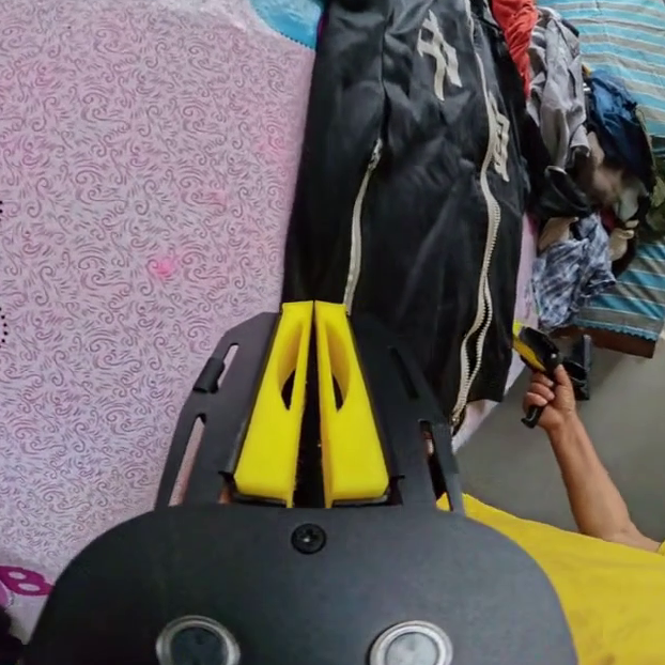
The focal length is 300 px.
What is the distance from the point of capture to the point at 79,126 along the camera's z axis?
78 millimetres

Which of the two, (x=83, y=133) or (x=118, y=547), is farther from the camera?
(x=83, y=133)

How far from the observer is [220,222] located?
0.453 ft

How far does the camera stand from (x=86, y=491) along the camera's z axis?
0.112 meters

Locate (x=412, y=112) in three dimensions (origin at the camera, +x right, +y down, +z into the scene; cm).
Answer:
(6.7, -16.9, 19.3)

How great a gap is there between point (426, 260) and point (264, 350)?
0.195 metres

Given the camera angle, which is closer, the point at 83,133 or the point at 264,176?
the point at 83,133

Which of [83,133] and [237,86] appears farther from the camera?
[237,86]

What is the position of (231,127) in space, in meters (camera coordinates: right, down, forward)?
(-0.051, -0.106, 0.128)

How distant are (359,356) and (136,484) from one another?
144 mm

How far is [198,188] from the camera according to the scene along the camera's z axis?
0.126m

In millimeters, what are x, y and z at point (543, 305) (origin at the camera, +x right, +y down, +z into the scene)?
(730, -81, 899)

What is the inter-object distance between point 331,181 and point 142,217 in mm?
108

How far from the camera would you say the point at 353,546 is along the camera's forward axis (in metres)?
0.049

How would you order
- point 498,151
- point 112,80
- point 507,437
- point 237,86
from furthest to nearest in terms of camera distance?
point 507,437
point 498,151
point 237,86
point 112,80

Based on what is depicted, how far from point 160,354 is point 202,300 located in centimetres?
3.4

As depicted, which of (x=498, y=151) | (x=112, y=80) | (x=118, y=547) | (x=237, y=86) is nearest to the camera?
(x=118, y=547)

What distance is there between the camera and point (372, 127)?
0.549 feet

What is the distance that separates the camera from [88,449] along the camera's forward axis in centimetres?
11.2

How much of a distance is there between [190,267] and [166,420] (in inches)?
3.19

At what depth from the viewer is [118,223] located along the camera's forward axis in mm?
104

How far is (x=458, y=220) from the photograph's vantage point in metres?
0.269

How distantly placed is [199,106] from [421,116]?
182mm
